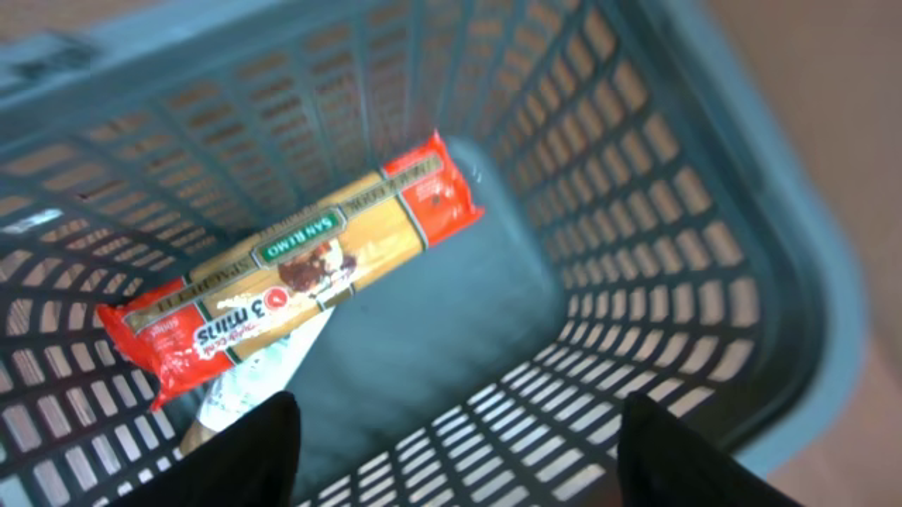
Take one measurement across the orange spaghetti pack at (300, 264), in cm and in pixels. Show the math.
True size: about 29.5 cm
Opposite edges: (129, 357), (461, 177)
Size in the image = sqrt((461 - 129)^2 + (357 - 177)^2) = 378 px
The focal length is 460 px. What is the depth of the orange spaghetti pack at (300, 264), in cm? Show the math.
Distance = focal length * true size / size in the image = 460 * 29.5 / 378 = 35.9 cm
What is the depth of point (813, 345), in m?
0.207
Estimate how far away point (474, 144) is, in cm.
45.2
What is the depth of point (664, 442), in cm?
7.5
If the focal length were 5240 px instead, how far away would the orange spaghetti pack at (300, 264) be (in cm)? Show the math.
Distance = focal length * true size / size in the image = 5240 * 29.5 / 378 = 408.9 cm
